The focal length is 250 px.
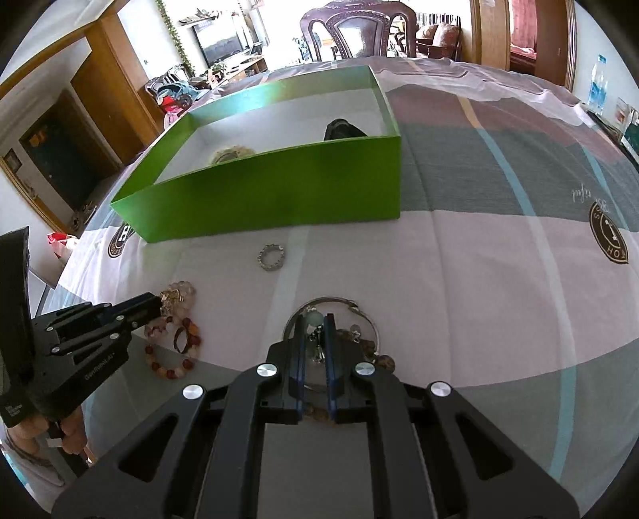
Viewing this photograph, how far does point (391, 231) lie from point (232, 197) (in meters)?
0.124

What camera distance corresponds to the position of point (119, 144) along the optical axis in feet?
8.649

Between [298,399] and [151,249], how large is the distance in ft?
0.834

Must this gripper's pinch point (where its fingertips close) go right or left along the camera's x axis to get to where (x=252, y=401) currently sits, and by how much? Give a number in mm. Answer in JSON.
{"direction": "left", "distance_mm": 20}

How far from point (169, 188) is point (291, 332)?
0.483 feet

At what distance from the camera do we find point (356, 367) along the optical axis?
7.9 centimetres

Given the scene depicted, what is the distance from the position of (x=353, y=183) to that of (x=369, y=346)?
103 millimetres

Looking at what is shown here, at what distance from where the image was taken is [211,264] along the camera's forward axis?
0.664 ft

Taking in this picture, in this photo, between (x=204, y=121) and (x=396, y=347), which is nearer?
(x=396, y=347)

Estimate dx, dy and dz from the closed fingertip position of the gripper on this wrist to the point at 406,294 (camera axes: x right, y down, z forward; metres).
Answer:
(0.057, -0.014, 0.021)

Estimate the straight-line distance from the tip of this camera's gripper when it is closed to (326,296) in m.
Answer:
0.036

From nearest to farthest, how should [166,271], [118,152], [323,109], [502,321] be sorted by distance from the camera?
[502,321], [166,271], [323,109], [118,152]

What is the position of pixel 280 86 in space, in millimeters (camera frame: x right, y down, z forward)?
(-48, -229, 265)

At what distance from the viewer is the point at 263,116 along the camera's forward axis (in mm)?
302

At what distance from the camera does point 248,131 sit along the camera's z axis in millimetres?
322

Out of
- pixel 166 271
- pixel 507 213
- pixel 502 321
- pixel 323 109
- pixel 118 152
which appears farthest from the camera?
pixel 118 152

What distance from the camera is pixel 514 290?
0.129m

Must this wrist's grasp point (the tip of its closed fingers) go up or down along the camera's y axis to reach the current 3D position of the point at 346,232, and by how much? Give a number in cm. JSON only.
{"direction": "up", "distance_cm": 5.8}

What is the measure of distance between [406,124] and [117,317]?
35.8 centimetres

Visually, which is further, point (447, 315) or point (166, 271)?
point (166, 271)

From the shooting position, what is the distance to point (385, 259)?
6.61 inches

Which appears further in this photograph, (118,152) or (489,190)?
(118,152)

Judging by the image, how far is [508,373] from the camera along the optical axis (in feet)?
0.339

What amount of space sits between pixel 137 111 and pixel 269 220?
3.455 metres

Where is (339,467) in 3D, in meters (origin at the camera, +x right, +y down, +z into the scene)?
(0.013, 0.117, 0.101)

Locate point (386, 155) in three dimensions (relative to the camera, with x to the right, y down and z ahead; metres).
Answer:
(0.042, -0.062, 0.134)

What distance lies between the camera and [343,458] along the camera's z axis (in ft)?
0.342
